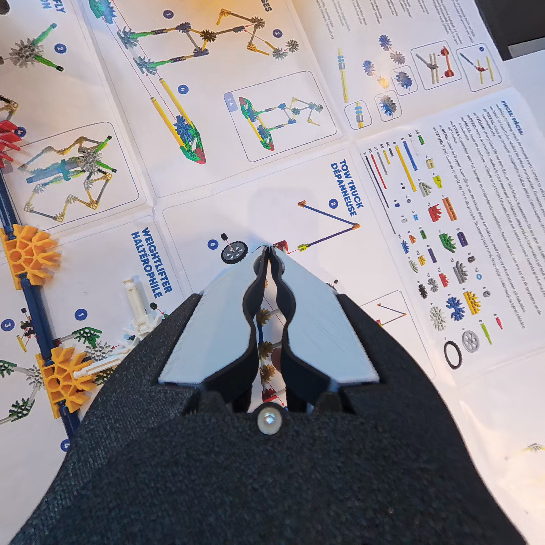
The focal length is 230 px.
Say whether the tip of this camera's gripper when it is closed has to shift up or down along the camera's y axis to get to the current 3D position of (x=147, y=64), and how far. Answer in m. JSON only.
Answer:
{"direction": "up", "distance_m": 0.126}

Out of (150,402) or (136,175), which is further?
(136,175)

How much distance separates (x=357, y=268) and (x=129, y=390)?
14.3 centimetres

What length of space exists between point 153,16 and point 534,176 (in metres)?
0.303

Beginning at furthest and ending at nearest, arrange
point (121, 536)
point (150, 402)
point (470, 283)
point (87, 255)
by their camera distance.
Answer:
point (470, 283), point (87, 255), point (150, 402), point (121, 536)

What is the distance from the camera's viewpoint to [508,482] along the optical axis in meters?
0.154

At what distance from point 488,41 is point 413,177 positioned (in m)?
0.136

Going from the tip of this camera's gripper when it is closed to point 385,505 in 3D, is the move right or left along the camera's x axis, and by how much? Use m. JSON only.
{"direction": "right", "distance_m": 0.020}

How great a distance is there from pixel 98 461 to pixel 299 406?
0.122m

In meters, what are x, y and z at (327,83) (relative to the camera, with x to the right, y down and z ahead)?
(0.040, -0.138, 0.167)

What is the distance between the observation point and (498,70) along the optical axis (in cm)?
18.3

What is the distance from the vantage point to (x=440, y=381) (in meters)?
0.158

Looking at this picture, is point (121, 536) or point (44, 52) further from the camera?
point (44, 52)

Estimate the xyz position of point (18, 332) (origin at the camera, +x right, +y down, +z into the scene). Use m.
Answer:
(-0.148, 0.035, 0.134)

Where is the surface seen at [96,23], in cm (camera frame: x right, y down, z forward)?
(-11.7, -16.6, 15.2)

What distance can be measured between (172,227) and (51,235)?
0.071m

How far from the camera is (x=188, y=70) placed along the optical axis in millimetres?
157

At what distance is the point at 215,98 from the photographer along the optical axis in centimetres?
15.8

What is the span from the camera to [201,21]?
161 mm

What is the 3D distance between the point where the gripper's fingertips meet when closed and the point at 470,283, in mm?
147

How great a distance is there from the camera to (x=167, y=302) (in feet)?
0.475

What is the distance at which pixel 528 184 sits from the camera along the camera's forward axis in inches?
6.95

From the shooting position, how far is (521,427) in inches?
6.23

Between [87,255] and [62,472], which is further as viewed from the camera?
[87,255]

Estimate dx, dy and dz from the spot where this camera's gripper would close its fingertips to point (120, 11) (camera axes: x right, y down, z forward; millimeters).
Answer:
(-103, -162, 2)

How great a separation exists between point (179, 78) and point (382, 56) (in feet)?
0.496

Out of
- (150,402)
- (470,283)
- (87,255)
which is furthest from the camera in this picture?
(470,283)
